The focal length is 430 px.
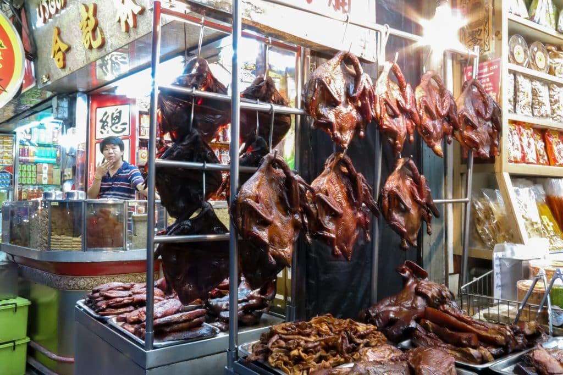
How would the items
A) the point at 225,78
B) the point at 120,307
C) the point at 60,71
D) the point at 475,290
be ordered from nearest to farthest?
the point at 120,307 < the point at 475,290 < the point at 225,78 < the point at 60,71

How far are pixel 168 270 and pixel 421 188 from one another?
4.59 ft

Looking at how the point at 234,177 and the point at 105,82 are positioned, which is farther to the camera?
the point at 105,82

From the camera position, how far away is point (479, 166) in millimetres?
3156

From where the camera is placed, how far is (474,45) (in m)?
3.18

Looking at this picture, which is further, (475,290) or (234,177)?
(475,290)

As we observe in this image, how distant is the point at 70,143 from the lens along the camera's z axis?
6789 millimetres

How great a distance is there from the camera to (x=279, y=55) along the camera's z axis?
8.71ft

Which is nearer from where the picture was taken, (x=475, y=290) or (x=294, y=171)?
(x=294, y=171)

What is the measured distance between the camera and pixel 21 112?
335 inches

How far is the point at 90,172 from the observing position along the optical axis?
677 centimetres

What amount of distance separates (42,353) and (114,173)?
2.01m

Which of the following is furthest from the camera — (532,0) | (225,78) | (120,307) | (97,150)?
(97,150)

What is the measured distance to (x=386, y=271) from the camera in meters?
2.77

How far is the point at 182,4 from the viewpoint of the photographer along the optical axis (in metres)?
1.88

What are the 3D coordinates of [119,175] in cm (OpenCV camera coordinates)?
(-184, -13, 492)

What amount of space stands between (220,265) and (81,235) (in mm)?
2484

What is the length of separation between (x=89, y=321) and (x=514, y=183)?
10.5ft

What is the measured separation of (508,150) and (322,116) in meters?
1.97

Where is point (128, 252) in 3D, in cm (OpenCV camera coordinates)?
(-147, 62, 419)

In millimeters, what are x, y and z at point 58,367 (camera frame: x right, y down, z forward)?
(-2189, 1768, 4254)

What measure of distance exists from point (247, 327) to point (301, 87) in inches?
53.9

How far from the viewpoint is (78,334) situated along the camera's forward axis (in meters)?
2.66
